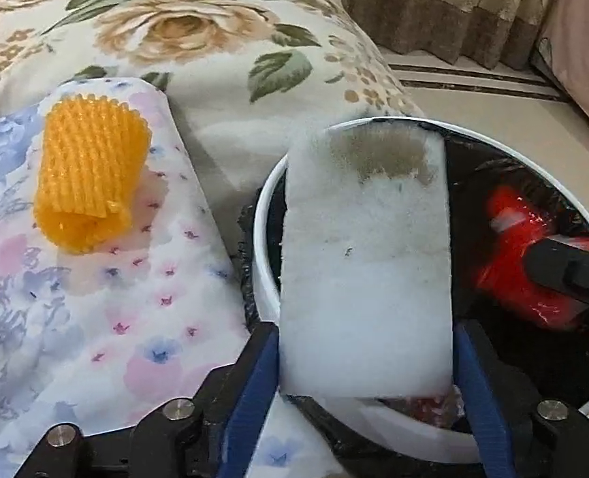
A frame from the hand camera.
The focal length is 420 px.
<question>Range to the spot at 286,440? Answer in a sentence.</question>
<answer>The spot at 286,440 has a depth from the camera of 15.7 cm.</answer>
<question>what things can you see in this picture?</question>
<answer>there's a dirty white block, a white-rimmed bin with a black liner, something red and blurry, an orange mesh tube, flowery fabrics and part of a gripper.</answer>
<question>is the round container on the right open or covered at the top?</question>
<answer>open at the top</answer>
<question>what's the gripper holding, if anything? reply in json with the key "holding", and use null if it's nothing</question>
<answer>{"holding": "white block"}</answer>
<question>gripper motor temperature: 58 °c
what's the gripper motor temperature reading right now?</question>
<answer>the gripper motor is reading 58 °c.</answer>
